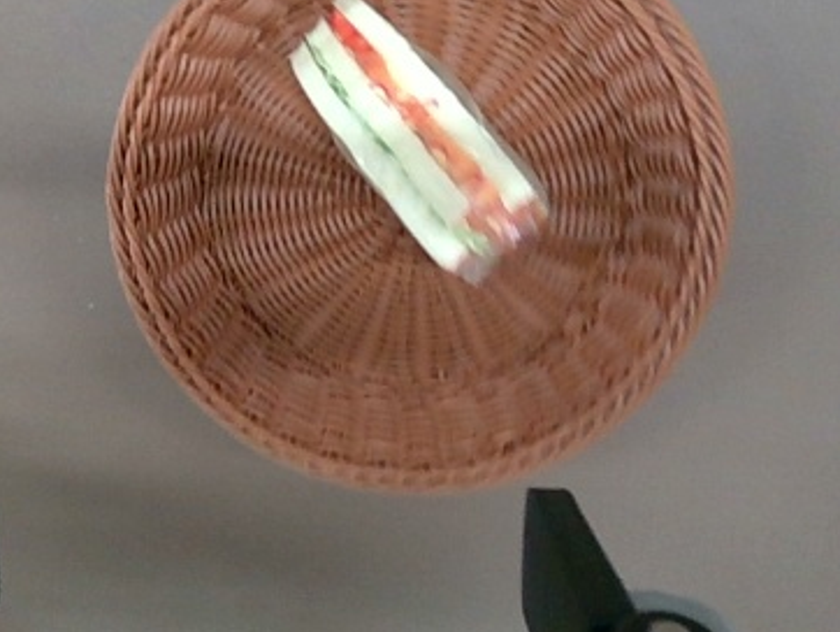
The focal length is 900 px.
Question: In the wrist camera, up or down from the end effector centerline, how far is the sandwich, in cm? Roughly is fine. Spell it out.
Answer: five centimetres up

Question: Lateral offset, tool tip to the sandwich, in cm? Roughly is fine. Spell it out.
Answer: five centimetres right

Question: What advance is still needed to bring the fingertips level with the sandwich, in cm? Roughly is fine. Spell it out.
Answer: twenty-two centimetres

